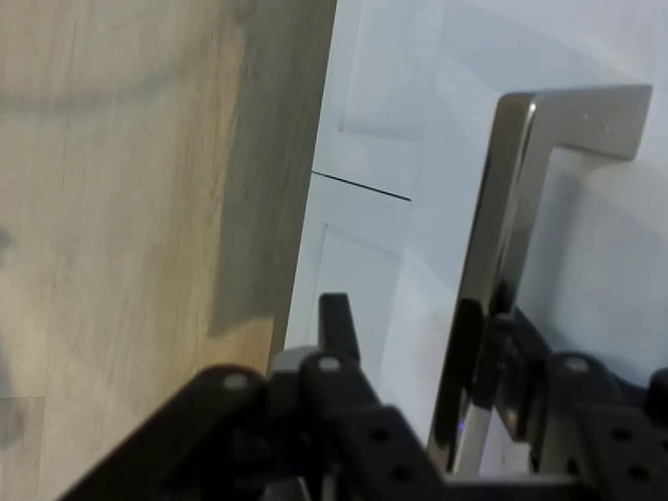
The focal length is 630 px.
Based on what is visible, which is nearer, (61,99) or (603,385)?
(603,385)

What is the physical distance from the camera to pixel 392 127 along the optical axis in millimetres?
671

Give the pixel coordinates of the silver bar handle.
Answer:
(504, 203)

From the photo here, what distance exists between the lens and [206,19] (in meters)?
0.821

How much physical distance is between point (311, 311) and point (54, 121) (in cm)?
39.9

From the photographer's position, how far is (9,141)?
74.8cm

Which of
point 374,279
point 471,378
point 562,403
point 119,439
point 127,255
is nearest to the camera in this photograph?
point 562,403

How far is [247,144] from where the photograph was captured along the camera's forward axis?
35.08 inches

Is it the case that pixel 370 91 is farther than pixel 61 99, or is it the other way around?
pixel 61 99

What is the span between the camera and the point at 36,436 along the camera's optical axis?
2.783 ft

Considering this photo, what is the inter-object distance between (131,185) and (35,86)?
0.165 metres

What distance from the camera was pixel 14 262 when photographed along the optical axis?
2.564ft

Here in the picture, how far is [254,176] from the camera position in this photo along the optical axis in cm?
90.7

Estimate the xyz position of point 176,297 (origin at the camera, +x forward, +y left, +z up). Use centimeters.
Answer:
(89.5, 22.7, -6.7)

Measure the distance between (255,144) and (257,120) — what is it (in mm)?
32

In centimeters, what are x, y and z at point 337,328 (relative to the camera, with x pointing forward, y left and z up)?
(14.5, -0.1, -1.8)

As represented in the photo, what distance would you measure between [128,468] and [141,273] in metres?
0.804

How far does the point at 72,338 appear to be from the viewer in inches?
33.02
